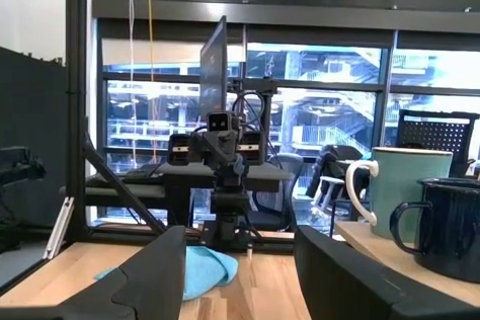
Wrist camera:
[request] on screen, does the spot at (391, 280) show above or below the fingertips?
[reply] Below.
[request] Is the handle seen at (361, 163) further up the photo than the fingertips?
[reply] Yes.
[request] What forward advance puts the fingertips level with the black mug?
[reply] Roughly 181 mm.
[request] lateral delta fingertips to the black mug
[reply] 228 mm to the right.
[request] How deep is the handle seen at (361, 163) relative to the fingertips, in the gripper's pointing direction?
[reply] Roughly 334 mm.
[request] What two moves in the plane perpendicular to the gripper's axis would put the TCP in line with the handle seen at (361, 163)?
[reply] 192 mm to the right, 78 mm down.
